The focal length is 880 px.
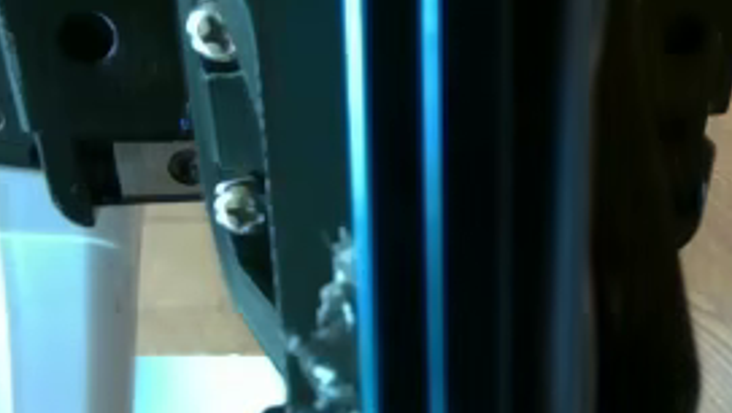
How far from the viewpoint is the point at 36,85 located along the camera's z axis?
5.02 inches

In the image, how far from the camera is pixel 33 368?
233 millimetres

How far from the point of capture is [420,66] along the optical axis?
2.04 inches

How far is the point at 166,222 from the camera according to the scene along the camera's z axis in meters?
0.937

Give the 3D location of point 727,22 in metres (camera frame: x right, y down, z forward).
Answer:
(0.057, -0.029, 0.132)

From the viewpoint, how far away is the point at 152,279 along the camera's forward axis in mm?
944

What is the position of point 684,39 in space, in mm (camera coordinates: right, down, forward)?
(50, -26, 134)

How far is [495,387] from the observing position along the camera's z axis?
0.055 metres

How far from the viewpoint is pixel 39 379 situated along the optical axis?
0.234m

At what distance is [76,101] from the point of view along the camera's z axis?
12.8 cm

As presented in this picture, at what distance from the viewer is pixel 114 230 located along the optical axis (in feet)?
0.739

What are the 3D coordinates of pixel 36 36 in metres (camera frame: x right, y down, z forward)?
(-0.042, -0.022, 0.122)

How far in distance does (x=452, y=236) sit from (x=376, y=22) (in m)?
0.013
